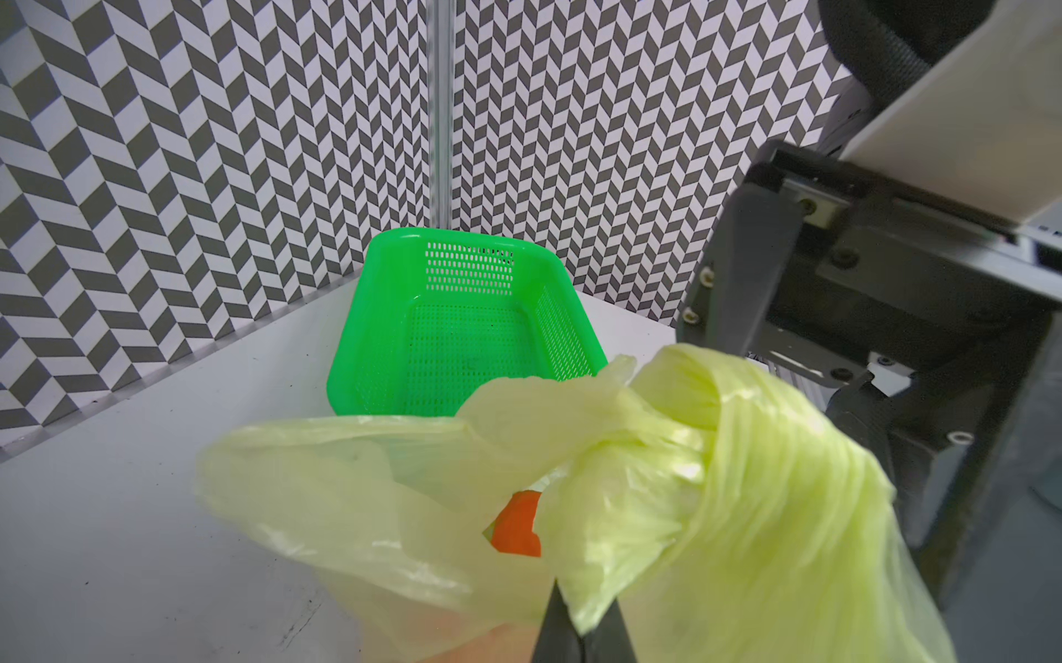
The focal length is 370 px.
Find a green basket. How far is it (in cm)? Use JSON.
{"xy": [466, 311], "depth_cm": 57.9}
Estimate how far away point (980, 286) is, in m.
0.097
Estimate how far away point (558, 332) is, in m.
0.491
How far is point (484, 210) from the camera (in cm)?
75.5
